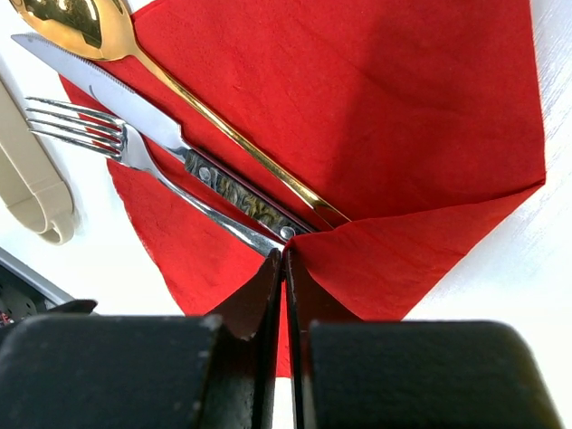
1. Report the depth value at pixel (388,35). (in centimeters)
10.7cm.
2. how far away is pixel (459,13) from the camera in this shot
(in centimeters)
9.7cm.
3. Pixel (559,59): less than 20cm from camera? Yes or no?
Yes.
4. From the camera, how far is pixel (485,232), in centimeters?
12.1cm.
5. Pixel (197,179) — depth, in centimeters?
16.8cm.
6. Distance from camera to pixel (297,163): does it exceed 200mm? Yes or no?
No.
